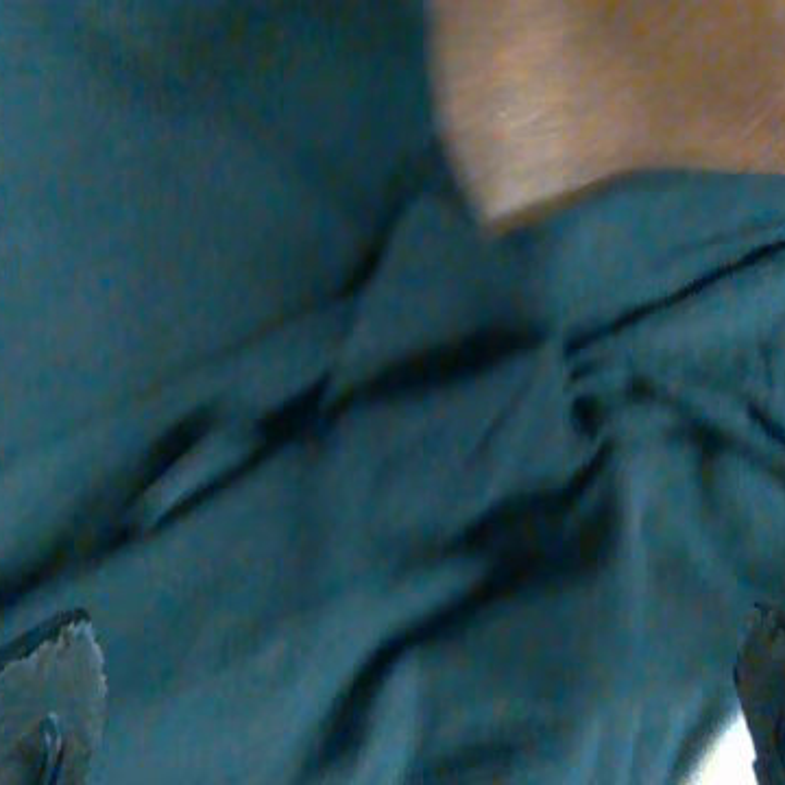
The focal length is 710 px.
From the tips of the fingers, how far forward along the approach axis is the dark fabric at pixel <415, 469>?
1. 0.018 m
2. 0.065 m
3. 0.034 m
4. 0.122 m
4. 0.122 m
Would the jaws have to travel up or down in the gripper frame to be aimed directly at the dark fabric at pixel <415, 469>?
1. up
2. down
2. down
